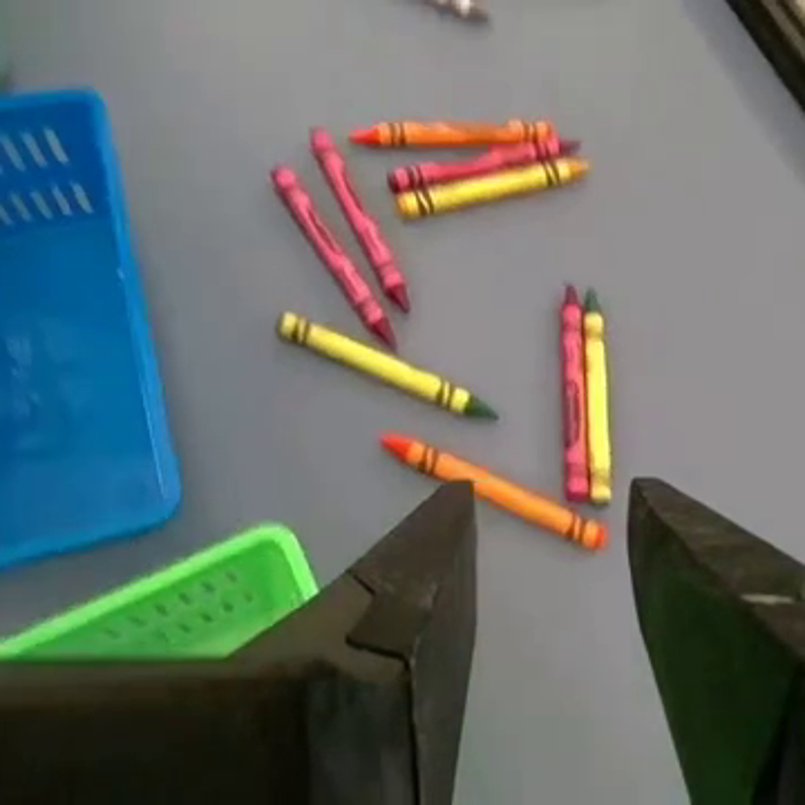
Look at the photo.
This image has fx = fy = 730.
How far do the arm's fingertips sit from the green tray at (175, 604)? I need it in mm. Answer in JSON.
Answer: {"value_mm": 148}
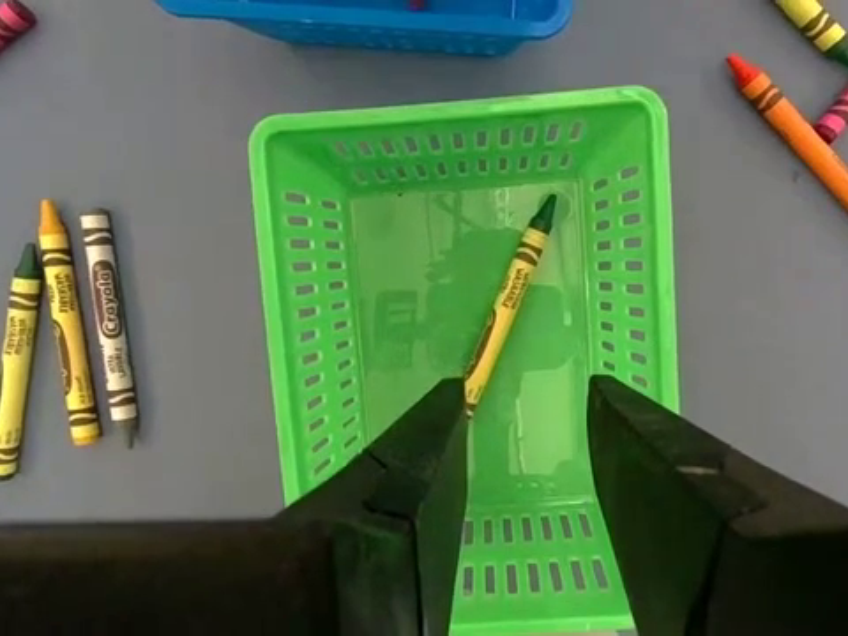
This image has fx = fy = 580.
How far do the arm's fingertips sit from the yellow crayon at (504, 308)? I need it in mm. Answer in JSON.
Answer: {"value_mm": 99}
